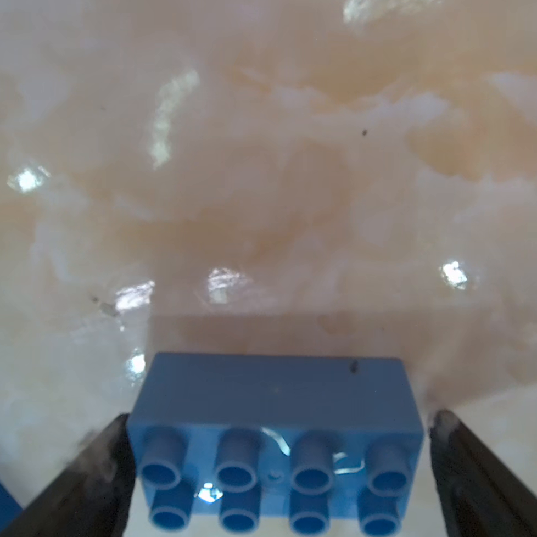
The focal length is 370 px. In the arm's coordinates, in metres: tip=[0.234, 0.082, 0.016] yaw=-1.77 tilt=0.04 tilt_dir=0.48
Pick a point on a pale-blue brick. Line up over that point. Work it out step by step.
Pale-blue brick: at (273, 392)
Spot straight below the gripper: (282, 436)
Offset right in the picture ≈ -0.002 m
Offset up in the picture ≈ 0.018 m
Picture right, in the arm's axes = (cos(yaw), sin(yaw)) = (cos(-1.77), sin(-1.77)) = (-0.198, -0.980)
Picture up, in the arm's axes = (-sin(yaw), cos(yaw)) = (0.980, -0.198)
Move = offset right × picture right + offset up × picture up = -0.002 × (-0.198, -0.980) + 0.018 × (0.980, -0.198) = (0.018, -0.002) m
New position = tip + move = (0.234, 0.082) + (0.018, -0.002) = (0.252, 0.080) m
Length of the move = √(0.018² + (-0.002)²) = 0.018 m
Lined up before moving (within 0.02 m)? 0.018 < 0.02, so yes
